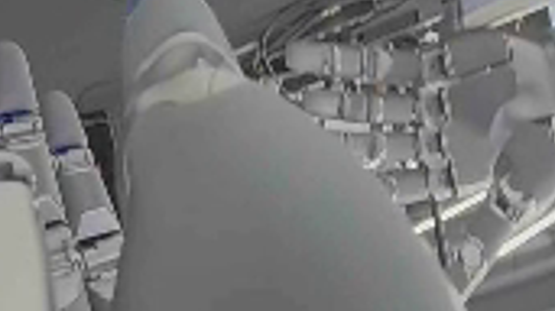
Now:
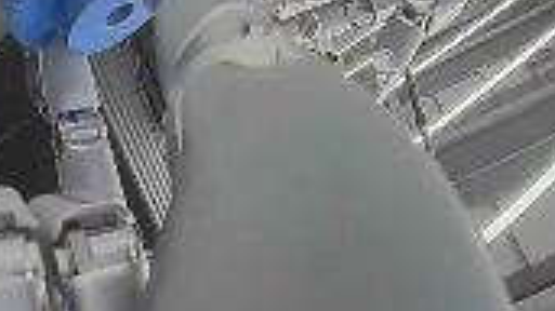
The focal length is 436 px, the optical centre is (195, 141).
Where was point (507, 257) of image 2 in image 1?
out of view
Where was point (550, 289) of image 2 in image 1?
out of view
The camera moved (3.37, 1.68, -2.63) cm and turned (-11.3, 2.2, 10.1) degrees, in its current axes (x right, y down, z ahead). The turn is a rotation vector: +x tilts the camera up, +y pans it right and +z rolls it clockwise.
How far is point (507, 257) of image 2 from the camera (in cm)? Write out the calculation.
Same point in image 1: out of view, so can't triangulate
Depth ≈ 303.6 cm
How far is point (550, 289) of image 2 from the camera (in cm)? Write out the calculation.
Same point in image 1: out of view, so can't triangulate
Depth ≈ 250.1 cm
